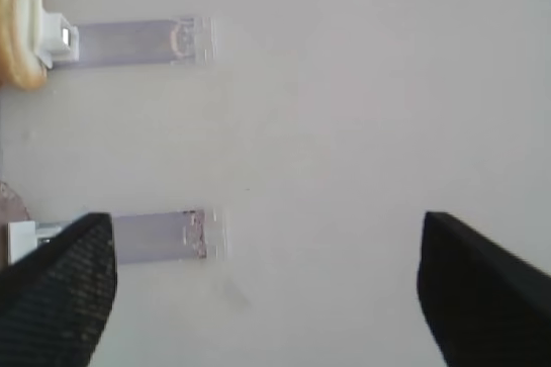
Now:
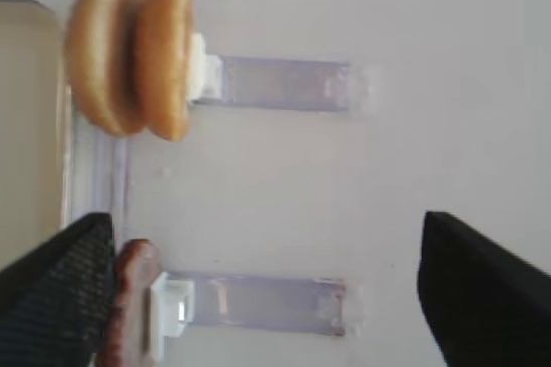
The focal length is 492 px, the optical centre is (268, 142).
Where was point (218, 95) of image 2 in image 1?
[75, 58]
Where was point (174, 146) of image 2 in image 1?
[39, 107]
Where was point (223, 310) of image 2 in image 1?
hidden
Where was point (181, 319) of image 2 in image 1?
hidden
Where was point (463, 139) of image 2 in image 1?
[295, 74]
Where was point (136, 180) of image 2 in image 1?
[6, 142]
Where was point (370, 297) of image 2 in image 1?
[230, 222]
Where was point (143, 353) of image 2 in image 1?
hidden
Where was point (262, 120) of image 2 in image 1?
[117, 77]
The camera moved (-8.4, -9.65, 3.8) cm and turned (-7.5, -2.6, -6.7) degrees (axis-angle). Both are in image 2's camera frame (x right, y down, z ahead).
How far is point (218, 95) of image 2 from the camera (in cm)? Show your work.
In image 1: (75, 58)
Lens distortion: small
Without the rotation = (75, 58) rotated by (7.5, 2.6, 6.7) degrees = (109, -29)
Disparity in y = -29 − 95 = -124 px
Pixels from centre = -29 − 142 = -171 px
Depth = (focal length × move down − pixels from centre × move ahead) ÷ disparity = (492 × (-9.65) − (-171) × 3.8) ÷ (-124) = (-4747.8 − (-649.8)) ÷ (-124) = -4098 ÷ (-124) = 33.0 cm
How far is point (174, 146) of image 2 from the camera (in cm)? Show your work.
In image 1: (39, 107)
Lens distortion: small
Without the rotation = (39, 107) rotated by (7.5, 2.6, 6.7) degrees = (70, 17)
Disparity in y = 17 − 146 = -129 px
Pixels from centre = 17 − 142 = -125 px
Depth = (focal length × move down − pixels from centre × move ahead) ÷ disparity = (492 × (-9.65) − (-125) × 3.8) ÷ (-129) = (-4747.8 − (-475)) ÷ (-129) = -4272.8 ÷ (-129) = 33.1 cm
